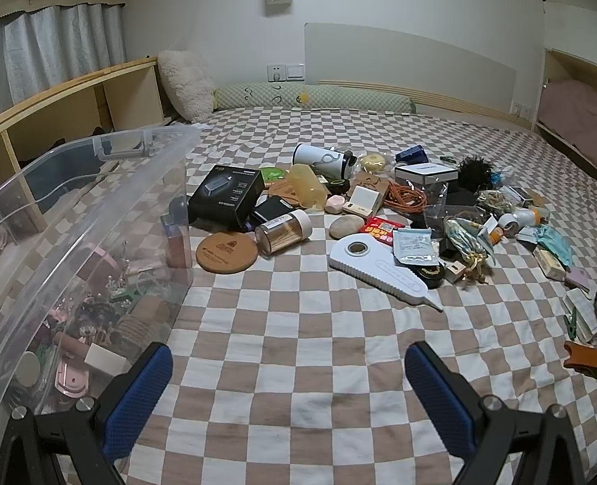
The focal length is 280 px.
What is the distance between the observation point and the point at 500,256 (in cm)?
41.4

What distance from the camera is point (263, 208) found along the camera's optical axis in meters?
0.485

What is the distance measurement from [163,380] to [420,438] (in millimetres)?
250

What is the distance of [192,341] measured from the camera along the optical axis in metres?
0.294

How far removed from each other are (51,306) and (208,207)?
0.360 meters

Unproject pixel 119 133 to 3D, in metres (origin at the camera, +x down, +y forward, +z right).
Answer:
(-0.154, 0.297, -0.239)

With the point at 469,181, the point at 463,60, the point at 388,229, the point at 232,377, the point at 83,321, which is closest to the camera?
the point at 83,321

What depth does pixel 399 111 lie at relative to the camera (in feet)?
3.604

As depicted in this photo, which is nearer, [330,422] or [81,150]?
[330,422]

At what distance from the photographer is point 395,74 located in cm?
111.1

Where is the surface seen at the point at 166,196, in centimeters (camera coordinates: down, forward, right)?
(-4.9, 25.4, -13.2)

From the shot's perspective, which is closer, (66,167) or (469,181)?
(66,167)

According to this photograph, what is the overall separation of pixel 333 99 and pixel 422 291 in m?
1.023

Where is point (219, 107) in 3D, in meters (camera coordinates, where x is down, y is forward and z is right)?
(-0.609, 1.098, -0.341)

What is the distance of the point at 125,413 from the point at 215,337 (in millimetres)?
252

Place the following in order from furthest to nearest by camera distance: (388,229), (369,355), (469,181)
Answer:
1. (469,181)
2. (388,229)
3. (369,355)

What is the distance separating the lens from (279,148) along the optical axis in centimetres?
76.9

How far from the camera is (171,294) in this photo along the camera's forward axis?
0.307 metres

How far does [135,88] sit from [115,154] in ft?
2.652

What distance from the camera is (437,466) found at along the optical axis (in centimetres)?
17.4

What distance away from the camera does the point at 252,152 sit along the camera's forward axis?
2.426 ft

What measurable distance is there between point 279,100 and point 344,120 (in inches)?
12.58

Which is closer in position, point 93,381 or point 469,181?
point 93,381
